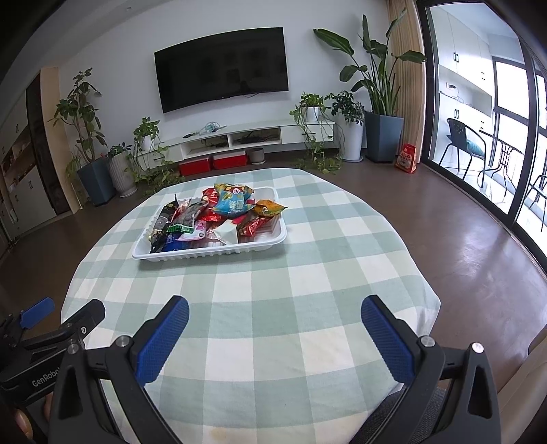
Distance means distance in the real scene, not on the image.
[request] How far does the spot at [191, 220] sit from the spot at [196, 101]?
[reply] 6.6 ft.
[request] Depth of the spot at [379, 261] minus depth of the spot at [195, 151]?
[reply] -5.5 ft.
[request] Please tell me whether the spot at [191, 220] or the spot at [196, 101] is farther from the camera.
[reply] The spot at [196, 101].
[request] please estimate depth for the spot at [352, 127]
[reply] 5.8 ft.
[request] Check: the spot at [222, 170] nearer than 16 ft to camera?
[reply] Yes.
